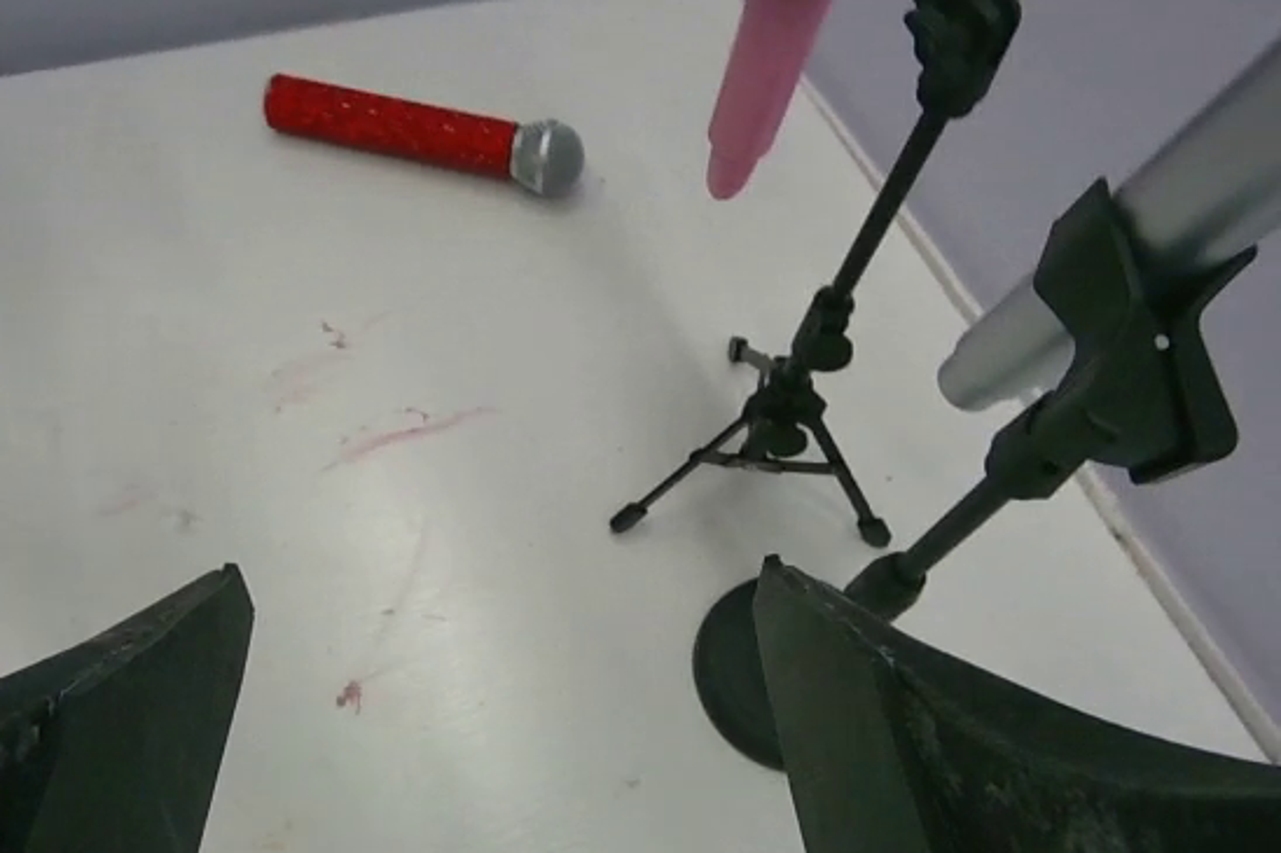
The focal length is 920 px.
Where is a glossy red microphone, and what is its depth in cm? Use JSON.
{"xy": [541, 157], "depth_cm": 62.8}
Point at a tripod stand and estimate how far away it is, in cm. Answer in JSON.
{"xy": [961, 24], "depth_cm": 29.6}
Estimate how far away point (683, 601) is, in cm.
52.5
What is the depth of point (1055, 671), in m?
0.522
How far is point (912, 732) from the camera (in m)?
0.088
